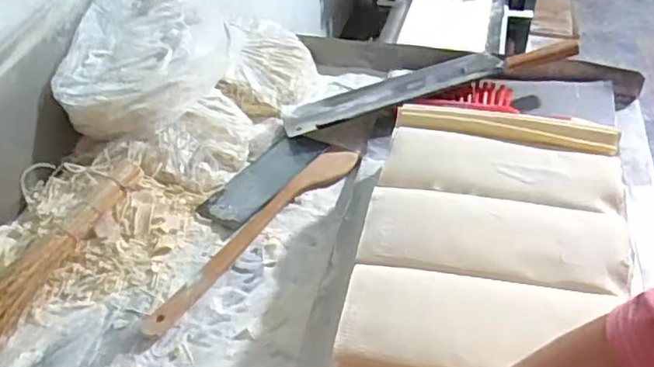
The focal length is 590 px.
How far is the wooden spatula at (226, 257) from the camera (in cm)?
73.1
